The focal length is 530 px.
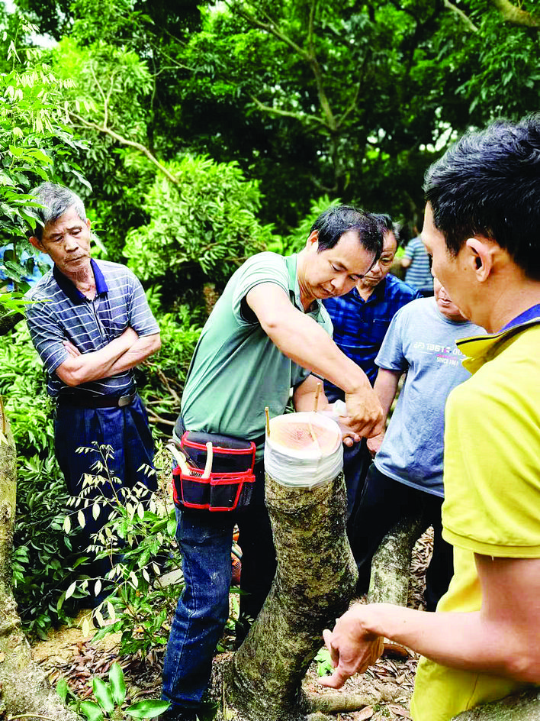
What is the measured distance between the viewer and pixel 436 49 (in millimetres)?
8938

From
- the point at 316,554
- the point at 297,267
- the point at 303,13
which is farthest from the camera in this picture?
the point at 303,13

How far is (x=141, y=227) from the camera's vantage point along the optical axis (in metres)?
5.97

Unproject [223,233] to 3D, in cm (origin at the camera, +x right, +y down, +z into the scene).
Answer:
(-51, -140, 589)

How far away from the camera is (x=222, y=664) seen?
7.57 feet

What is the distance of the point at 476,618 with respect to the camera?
0.91 m

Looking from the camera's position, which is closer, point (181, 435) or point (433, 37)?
point (181, 435)

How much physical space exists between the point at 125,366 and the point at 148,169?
436cm

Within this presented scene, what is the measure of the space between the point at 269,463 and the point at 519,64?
6.12 metres

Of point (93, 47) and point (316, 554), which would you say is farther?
point (93, 47)

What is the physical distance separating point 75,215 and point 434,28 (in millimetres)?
9763

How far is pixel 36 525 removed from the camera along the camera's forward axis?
3.03m

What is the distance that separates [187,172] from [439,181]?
214 inches

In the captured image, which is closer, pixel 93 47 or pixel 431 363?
pixel 431 363

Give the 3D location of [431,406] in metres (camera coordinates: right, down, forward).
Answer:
(0.75, 0.22, 2.49)

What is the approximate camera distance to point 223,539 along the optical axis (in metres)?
2.01

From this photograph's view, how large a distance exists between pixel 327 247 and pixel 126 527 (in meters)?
1.44

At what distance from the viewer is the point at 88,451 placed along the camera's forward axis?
114 inches

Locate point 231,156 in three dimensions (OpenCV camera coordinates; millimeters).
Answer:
(-730, -3852, 10094)

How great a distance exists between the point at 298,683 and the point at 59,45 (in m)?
8.10

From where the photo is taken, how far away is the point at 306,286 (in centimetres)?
206

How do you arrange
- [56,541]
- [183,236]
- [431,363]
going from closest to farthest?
[431,363]
[56,541]
[183,236]

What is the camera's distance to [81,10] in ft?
22.9
